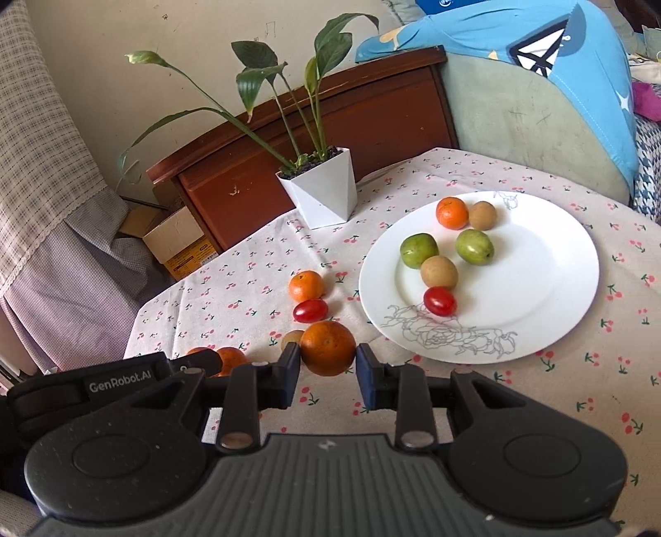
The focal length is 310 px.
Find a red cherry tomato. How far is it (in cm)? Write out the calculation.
Pixel: (440, 300)
Edge pixels: (439, 286), (439, 316)
Size in the image = 316 - 286 = 30 px
True size: about 2.1 cm
Depth = focal length * true size / size in the image = 310 * 2.1 / 30 = 21.7 cm
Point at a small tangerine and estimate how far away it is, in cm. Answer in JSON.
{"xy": [451, 213], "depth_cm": 26.4}
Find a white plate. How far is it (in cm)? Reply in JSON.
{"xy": [550, 281], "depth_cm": 18.5}
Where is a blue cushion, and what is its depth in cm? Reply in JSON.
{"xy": [537, 54], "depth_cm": 22.3}
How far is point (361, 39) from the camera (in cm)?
65.5
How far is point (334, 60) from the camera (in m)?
0.330
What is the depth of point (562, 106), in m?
0.240
